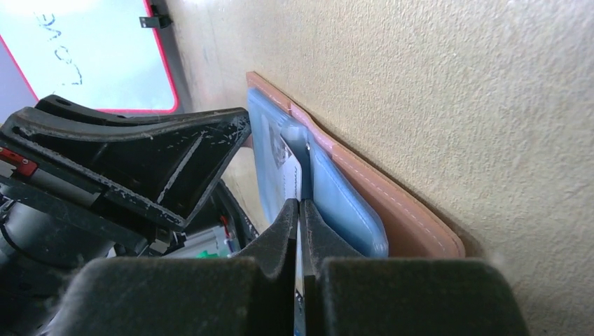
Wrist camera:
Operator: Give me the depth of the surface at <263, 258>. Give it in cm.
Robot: 7.6 centimeters
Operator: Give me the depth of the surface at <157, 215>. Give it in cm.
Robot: 18.1 centimeters
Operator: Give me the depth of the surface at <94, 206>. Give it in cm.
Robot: 16.5 centimeters
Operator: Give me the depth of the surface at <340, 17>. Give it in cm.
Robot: 9.9 centimeters
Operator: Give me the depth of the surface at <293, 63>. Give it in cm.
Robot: 13.7 centimeters
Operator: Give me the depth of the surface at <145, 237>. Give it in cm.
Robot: 17.3 centimeters
